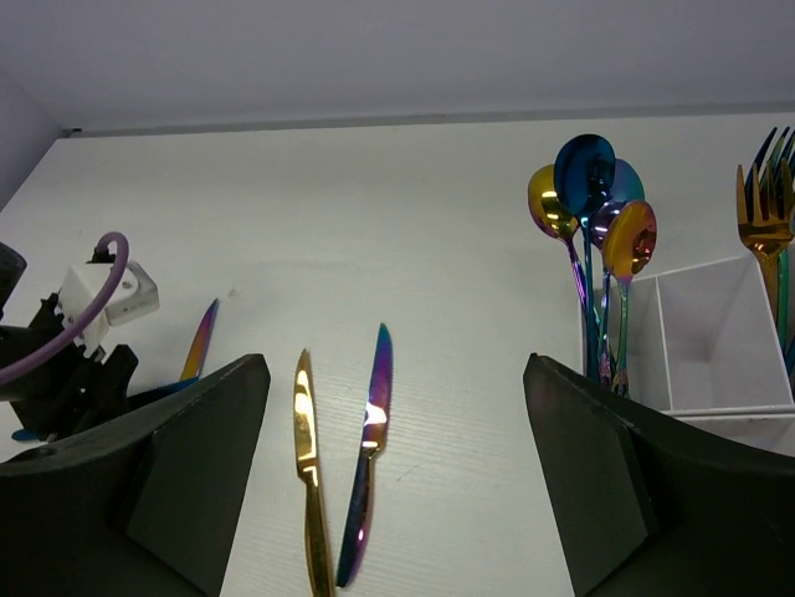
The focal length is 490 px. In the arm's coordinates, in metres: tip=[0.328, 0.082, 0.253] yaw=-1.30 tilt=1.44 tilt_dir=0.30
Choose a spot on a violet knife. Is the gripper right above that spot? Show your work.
Violet knife: pixel (372, 448)
Going straight down, the gripper lands at: (481, 510)
Offset right in the picture ≈ -0.085 m
Offset up in the picture ≈ 0.050 m
Picture right, in the arm's axes = (cos(yaw), sin(yaw)) = (cos(-1.30), sin(-1.30)) = (0.267, -0.964)
Picture up, in the arm's axes = (-sin(yaw), cos(yaw)) = (0.964, 0.267)
Move = offset right × picture right + offset up × picture up = -0.085 × (0.267, -0.964) + 0.050 × (0.964, 0.267) = (0.026, 0.095) m
Goal = tip + move = (0.328, 0.082) + (0.026, 0.095) = (0.354, 0.177) m
Distance to move = √(0.026² + 0.095²) = 0.098 m
Lined up (within 0.02 m)? 0.098 ≥ 0.02, so no
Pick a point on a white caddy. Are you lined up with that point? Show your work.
White caddy: pixel (727, 336)
Going straight down, the gripper lands at: (481, 510)
Offset right in the picture ≈ 0.181 m
Offset up in the picture ≈ 0.095 m
Picture right, in the arm's axes = (cos(yaw), sin(yaw)) = (cos(-1.30), sin(-1.30)) = (0.267, -0.964)
Picture up, in the arm's axes = (-sin(yaw), cos(yaw)) = (0.964, 0.267)
Move = offset right × picture right + offset up × picture up = 0.181 × (0.267, -0.964) + 0.095 × (0.964, 0.267) = (0.140, -0.149) m
Goal = tip + move = (0.328, 0.082) + (0.140, -0.149) = (0.468, -0.067) m
Distance to move = √(0.140² + (-0.149)²) = 0.204 m
Lined up (within 0.02 m)? 0.204 ≥ 0.02, so no
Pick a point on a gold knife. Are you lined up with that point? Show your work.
Gold knife: pixel (306, 473)
Going straight down, the gripper lands at: (481, 510)
Offset right in the picture ≈ -0.140 m
Offset up in the picture ≈ 0.034 m
Picture right, in the arm's axes = (cos(yaw), sin(yaw)) = (cos(-1.30), sin(-1.30)) = (0.267, -0.964)
Picture up, in the arm's axes = (-sin(yaw), cos(yaw)) = (0.964, 0.267)
Move = offset right × picture right + offset up × picture up = -0.140 × (0.267, -0.964) + 0.034 × (0.964, 0.267) = (-0.005, 0.144) m
Goal = tip + move = (0.328, 0.082) + (-0.005, 0.144) = (0.323, 0.226) m
Distance to move = √((-0.005)² + 0.144²) = 0.144 m
Lined up (within 0.02 m)? 0.144 ≥ 0.02, so no
